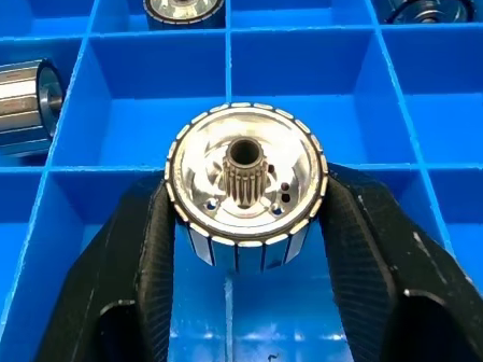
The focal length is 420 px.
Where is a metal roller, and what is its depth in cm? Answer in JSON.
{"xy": [20, 95], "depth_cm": 14.4}
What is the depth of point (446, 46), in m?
0.15
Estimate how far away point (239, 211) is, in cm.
9.9
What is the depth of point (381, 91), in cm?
14.5
